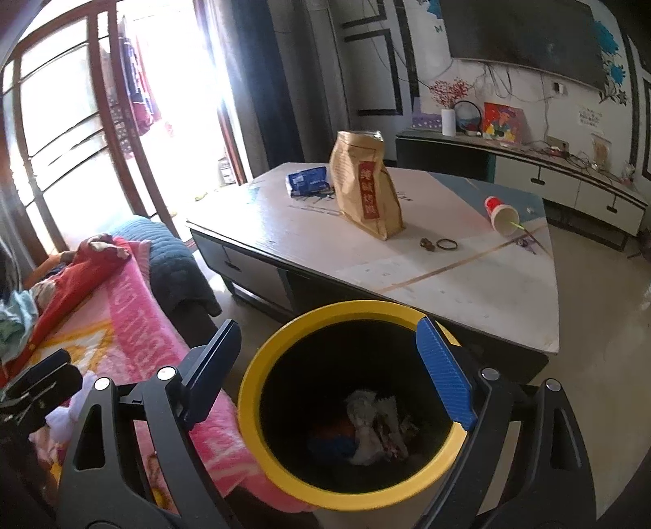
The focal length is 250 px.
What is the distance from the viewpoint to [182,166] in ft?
7.067

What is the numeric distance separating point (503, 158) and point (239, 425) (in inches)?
68.20

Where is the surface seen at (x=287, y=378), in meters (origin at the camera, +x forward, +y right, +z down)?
(0.327, -0.054, 0.171)

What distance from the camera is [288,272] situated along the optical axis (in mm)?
627

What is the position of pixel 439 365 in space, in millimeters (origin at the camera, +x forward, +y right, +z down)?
(84, 44, 41)

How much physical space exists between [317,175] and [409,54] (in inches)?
61.58

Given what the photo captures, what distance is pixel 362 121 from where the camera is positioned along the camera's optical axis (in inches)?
80.49

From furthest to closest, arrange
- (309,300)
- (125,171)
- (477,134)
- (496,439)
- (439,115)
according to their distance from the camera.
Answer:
(439,115) → (477,134) → (125,171) → (309,300) → (496,439)

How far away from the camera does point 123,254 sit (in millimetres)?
469

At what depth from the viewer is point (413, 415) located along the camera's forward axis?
368mm

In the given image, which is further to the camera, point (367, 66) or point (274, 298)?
point (367, 66)

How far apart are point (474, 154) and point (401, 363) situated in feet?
4.933

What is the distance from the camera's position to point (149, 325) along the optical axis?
0.300 metres

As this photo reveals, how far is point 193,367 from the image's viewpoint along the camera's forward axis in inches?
2.80

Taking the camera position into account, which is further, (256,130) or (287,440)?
(256,130)

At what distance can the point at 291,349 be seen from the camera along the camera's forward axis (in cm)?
32.7

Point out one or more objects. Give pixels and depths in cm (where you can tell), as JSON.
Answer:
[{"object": "blue packet", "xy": [307, 181], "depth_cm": 91.3}, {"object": "TV cabinet", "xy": [570, 183]}, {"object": "tipped red paper cup", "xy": [501, 214], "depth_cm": 51.0}, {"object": "pink blanket", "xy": [134, 313], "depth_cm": 32.6}, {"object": "hair tie", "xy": [446, 244]}, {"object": "yellow-rimmed black bin", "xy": [261, 366], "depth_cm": 29.3}]

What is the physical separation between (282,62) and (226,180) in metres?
1.690
